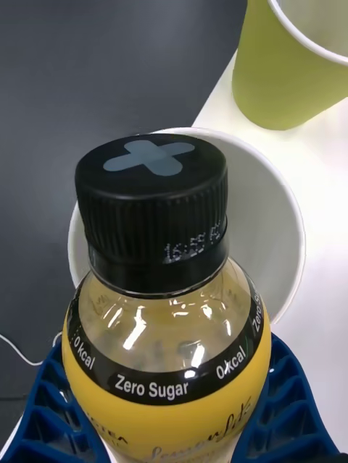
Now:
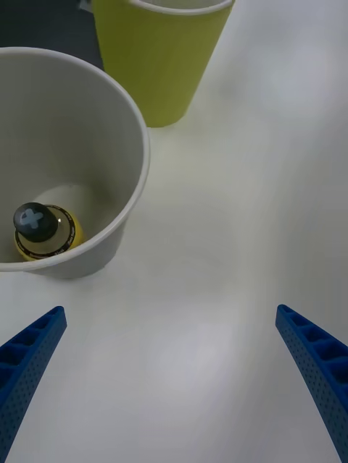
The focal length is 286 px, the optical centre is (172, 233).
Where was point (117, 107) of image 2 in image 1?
[274, 193]
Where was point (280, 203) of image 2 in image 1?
out of view
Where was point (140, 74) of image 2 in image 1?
[284, 96]
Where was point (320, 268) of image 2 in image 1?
out of view
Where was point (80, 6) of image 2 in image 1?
out of view
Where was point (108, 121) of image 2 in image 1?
[255, 189]
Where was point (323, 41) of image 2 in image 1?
out of view
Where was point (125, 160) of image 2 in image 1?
[259, 220]
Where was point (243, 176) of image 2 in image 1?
out of view
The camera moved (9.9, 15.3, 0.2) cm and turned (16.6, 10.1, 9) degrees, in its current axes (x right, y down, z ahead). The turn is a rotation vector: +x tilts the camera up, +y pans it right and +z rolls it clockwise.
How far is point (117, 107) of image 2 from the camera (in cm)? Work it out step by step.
Match in image 1: (274, 193)
Lens distortion: small
Without the rotation = (274, 193) rotated by (-16.6, -10.1, -9) degrees = (219, 265)
Disparity in y = 265 - 107 = 158 px
Pixels from centre = 265 - 233 = 32 px
Depth = (focal length * move down - pixels from centre * move ahead) / disparity = (286 * 15.3 - 32 * 0.2) / 158 = (4375.8 - 6.4) / 158 = 4369.4 / 158 = 27.7 cm
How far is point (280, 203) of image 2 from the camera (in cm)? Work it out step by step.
Match in image 1: out of view, so can't triangulate
Estimated depth ≈ 52.5 cm
